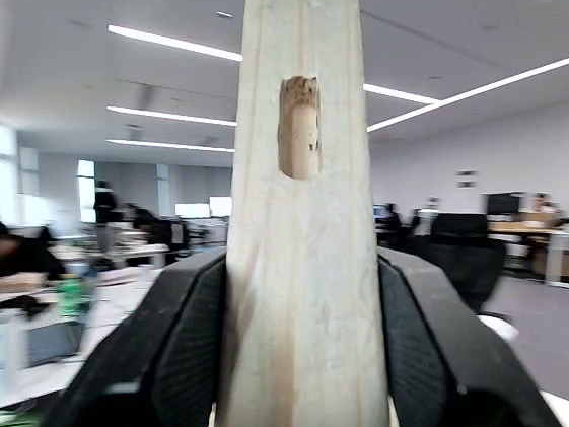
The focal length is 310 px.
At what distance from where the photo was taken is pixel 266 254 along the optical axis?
8.1cm

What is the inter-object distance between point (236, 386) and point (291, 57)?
3.83 inches

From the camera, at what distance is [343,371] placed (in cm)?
7.0

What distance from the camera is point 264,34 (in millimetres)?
106

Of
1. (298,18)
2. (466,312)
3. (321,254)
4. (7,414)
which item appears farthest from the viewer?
(7,414)

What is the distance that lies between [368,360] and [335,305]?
1.5cm

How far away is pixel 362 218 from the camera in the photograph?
3.26 inches

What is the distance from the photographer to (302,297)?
0.249ft

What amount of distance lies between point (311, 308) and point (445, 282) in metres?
0.03

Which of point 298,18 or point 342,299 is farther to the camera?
point 298,18

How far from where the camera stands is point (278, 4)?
10.9 centimetres

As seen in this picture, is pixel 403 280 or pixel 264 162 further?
pixel 264 162

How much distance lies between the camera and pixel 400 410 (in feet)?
0.21

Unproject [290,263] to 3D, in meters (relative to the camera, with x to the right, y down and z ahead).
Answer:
(0.002, 0.013, 0.079)

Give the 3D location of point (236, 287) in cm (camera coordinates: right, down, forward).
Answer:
(-1.2, 1.9, 7.9)

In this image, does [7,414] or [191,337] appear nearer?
[191,337]

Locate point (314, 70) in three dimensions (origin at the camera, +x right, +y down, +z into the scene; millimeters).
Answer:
(10, -45, 100)

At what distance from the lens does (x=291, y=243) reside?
8.1cm

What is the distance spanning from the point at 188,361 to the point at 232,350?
16 millimetres

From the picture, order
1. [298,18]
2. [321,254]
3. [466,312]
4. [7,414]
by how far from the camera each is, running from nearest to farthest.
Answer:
1. [466,312]
2. [321,254]
3. [298,18]
4. [7,414]

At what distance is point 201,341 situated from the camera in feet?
0.21
